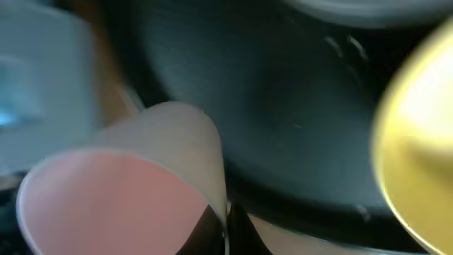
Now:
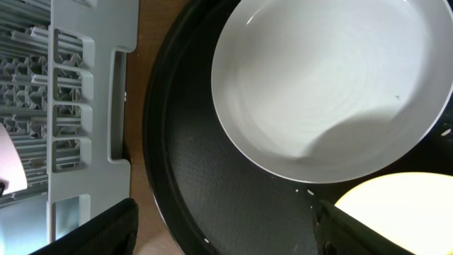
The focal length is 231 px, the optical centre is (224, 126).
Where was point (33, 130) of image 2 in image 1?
out of view
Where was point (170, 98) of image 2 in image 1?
out of view
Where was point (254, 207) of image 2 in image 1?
[247, 70]
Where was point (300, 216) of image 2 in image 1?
[320, 79]
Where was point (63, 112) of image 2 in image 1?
out of view
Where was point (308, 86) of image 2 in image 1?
out of view
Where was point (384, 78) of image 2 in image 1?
out of view
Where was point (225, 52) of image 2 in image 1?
out of view
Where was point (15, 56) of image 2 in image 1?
out of view
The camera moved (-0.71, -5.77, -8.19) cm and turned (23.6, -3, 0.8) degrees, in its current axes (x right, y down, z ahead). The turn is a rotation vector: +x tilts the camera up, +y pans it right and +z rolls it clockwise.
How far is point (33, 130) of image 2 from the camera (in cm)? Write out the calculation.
In image 1: out of view, so can't triangulate
Estimated depth ≈ 43.5 cm
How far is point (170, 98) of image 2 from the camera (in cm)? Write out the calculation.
In image 1: out of view, so can't triangulate
Estimated depth ≈ 29.0 cm
